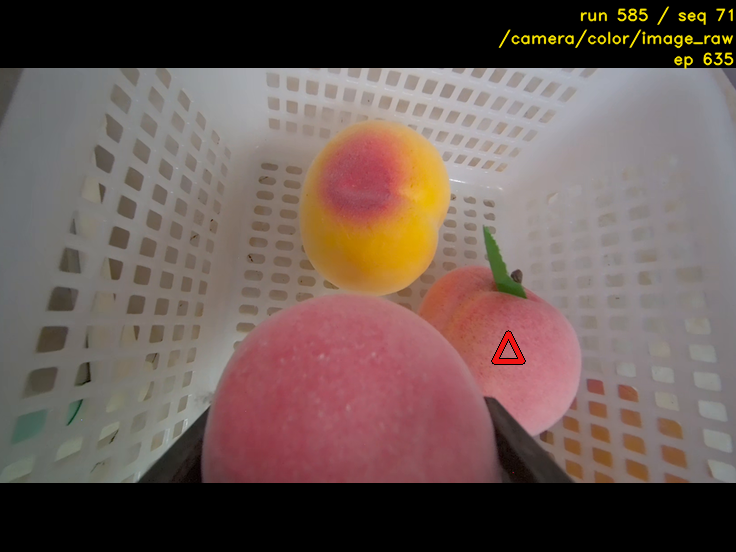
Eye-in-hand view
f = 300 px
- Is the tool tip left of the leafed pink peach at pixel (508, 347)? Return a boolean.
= True
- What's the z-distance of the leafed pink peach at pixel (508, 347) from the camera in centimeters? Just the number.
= 12.2
